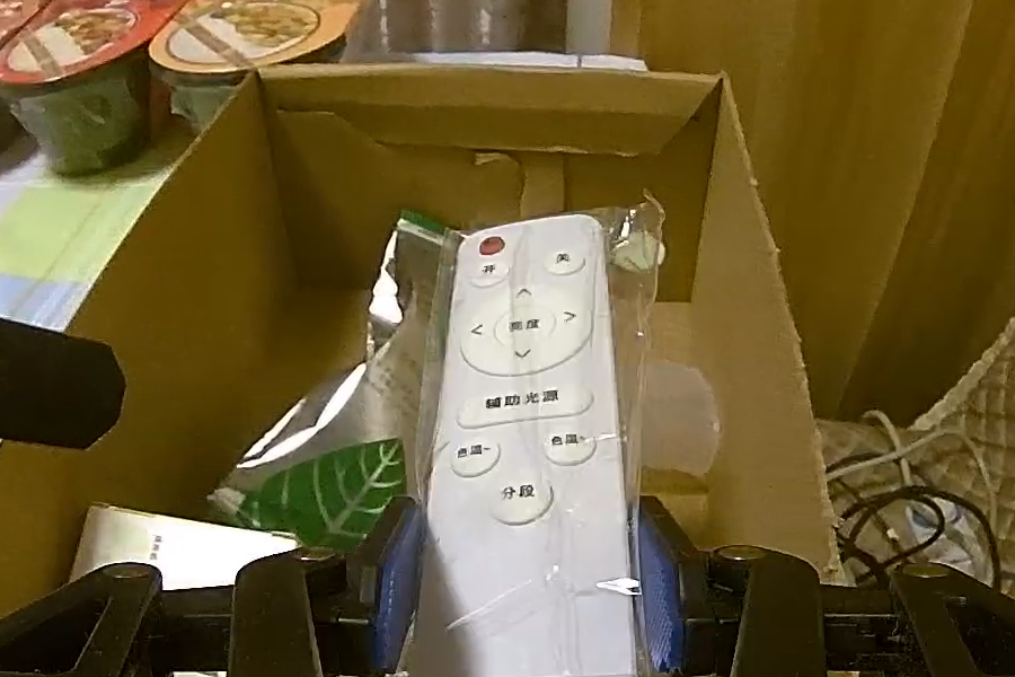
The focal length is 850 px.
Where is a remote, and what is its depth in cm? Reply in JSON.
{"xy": [523, 657], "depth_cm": 12.2}
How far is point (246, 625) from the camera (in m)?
0.079
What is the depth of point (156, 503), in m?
0.283
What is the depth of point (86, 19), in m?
0.516
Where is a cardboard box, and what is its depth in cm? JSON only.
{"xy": [235, 290], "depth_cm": 35.5}
